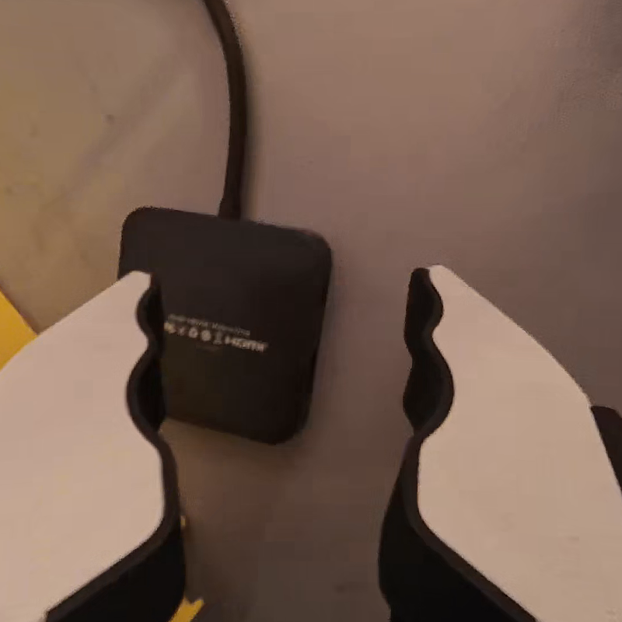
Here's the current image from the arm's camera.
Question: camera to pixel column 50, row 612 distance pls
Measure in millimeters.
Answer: approx. 62 millimeters

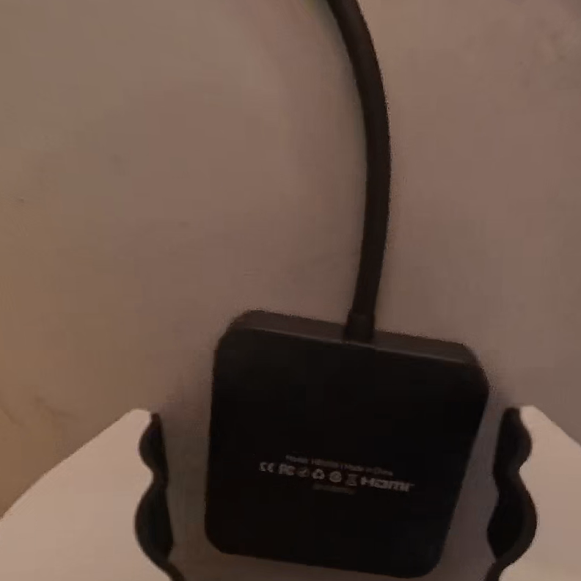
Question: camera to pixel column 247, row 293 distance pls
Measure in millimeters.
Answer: approx. 139 millimeters

